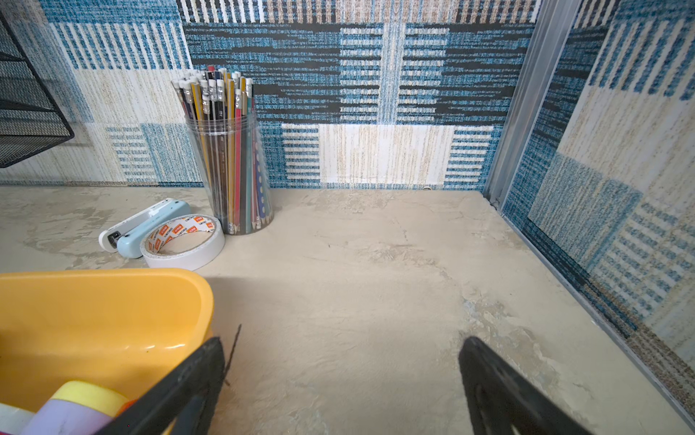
Q1. Tell me how far into the scene pixel 583,177 sits, measured from the camera.
A1. 12.7 inches

Q2. For pixel 386,29 and pixel 225,246, how much farther from the camera is the first?
A2. 2.2 inches

Q3. Of pixel 584,378 and pixel 59,150, which is a longer way from the camera?
A3. Pixel 59,150

